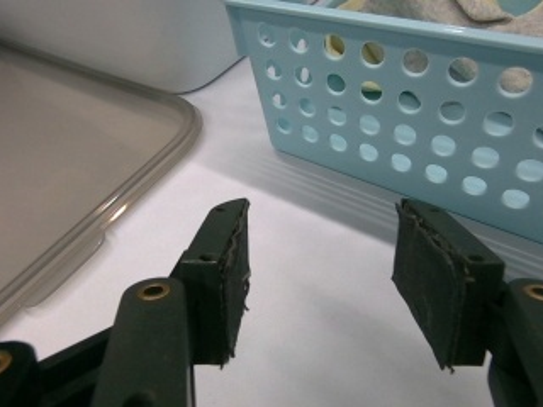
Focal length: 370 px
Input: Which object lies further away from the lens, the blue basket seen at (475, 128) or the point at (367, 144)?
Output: The point at (367, 144)
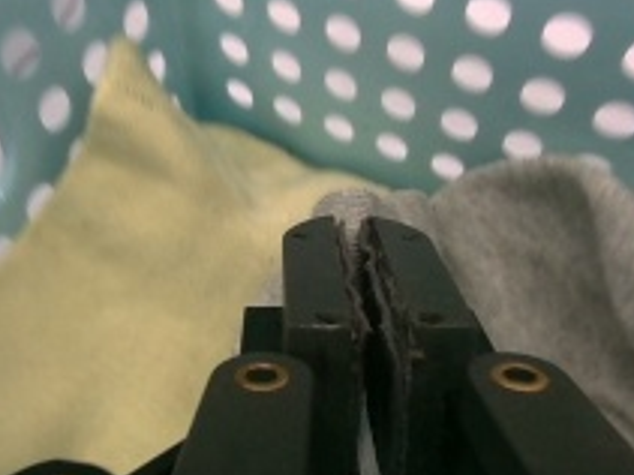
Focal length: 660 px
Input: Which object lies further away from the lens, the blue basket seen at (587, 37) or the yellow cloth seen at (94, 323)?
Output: The yellow cloth
